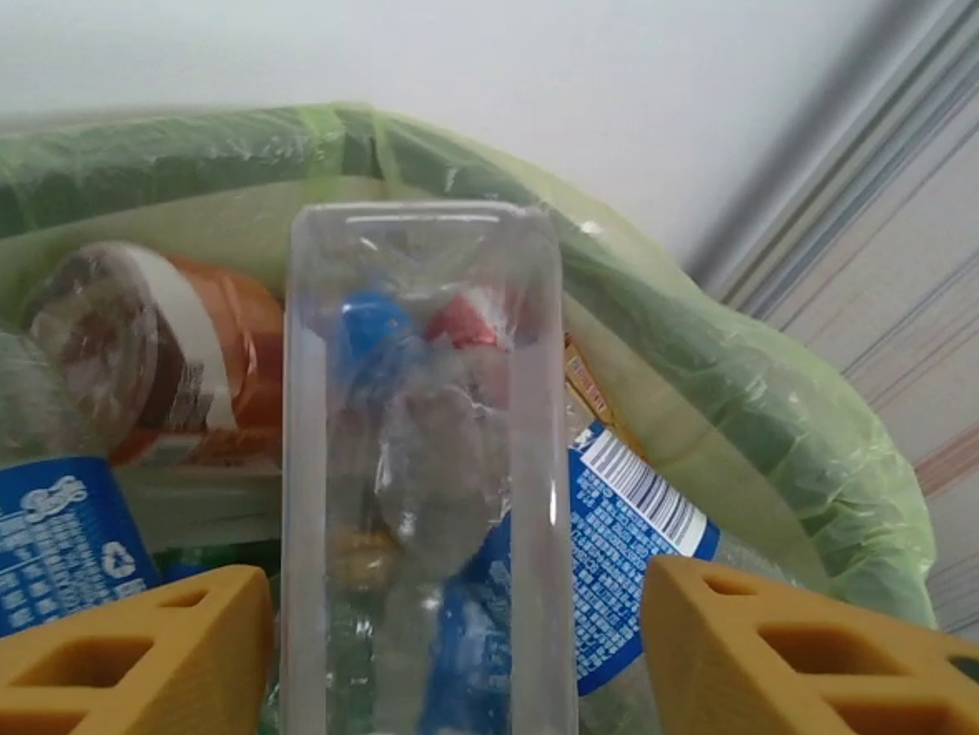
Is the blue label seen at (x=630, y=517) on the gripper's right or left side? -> To center on the blue label seen at (x=630, y=517), the arm must translate right.
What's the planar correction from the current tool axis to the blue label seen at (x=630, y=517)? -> To line the gripper up with the blue label seen at (x=630, y=517) in its own frame, it should move 4.0 cm right and 2.4 cm down.
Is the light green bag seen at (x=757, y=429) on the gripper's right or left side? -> To center on the light green bag seen at (x=757, y=429), the arm must translate right.
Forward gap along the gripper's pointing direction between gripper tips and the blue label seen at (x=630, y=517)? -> Only counting the approach direction, the blue label seen at (x=630, y=517) is forward of the fingertip plane by 4.3 cm.
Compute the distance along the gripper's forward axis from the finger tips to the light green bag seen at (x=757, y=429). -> Along where the gripper points, the separation between its tips and the light green bag seen at (x=757, y=429) is 8.8 cm.
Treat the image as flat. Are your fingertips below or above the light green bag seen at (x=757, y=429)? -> The fingertips appear below the light green bag seen at (x=757, y=429) in the image.
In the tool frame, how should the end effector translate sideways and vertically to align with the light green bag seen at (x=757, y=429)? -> Aligning the claw with the light green bag seen at (x=757, y=429) in the gripper's own frame takes 8.8 cm right and 2.9 cm down.
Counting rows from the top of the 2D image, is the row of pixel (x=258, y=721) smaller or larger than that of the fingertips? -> The row number is larger for pixel (x=258, y=721).
